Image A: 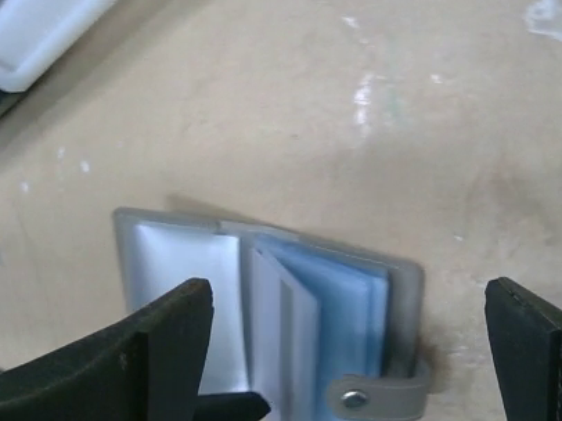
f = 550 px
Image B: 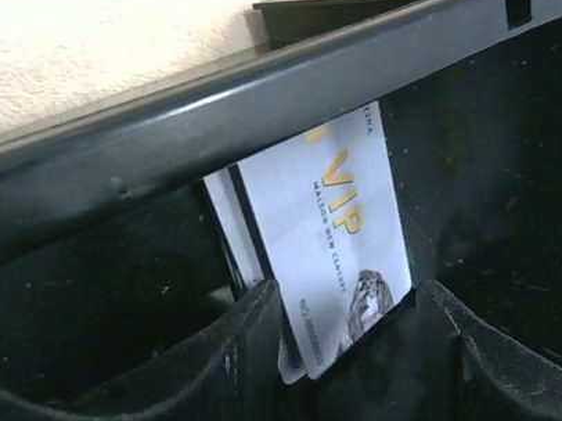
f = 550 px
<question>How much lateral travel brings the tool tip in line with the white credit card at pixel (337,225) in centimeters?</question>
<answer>0.3cm to the left</answer>
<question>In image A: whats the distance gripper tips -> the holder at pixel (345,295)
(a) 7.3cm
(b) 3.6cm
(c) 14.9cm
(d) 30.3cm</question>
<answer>(a) 7.3cm</answer>
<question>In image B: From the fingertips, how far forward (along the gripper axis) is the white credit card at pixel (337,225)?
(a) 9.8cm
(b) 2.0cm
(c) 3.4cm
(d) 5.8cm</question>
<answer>(b) 2.0cm</answer>
